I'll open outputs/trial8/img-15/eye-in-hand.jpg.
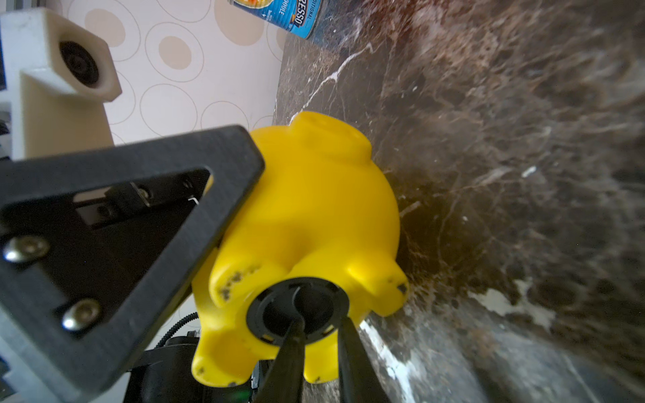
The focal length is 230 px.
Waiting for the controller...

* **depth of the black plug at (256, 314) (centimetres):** 8
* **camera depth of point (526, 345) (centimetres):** 7
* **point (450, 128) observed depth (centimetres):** 11
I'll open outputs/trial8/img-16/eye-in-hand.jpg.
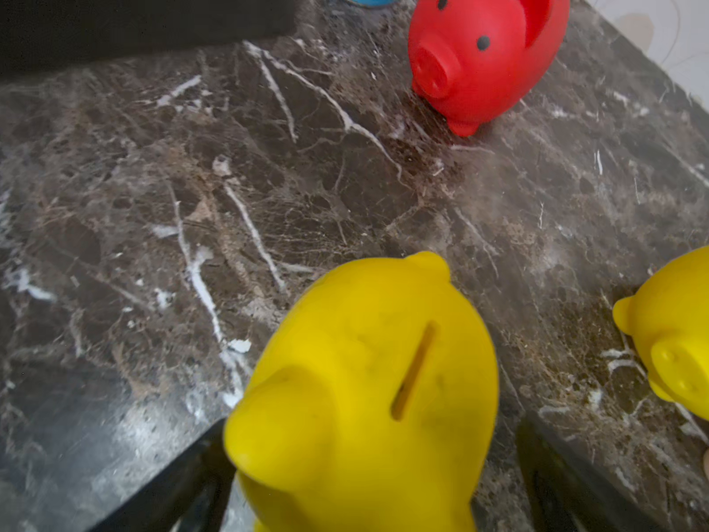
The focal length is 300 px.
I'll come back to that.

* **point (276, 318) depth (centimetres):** 19
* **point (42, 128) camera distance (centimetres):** 22
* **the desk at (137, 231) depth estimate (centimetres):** 20
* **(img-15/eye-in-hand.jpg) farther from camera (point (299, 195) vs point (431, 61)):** point (431, 61)
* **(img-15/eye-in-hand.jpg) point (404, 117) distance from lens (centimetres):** 13
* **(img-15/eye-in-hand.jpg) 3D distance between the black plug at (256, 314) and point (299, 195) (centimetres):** 4
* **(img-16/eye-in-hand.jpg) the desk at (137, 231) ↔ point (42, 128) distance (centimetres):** 10
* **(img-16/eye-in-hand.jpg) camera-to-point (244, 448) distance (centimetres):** 6
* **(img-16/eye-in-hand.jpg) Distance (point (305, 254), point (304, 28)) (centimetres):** 21
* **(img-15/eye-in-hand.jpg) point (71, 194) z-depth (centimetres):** 6
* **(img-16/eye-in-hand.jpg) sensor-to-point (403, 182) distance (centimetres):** 23
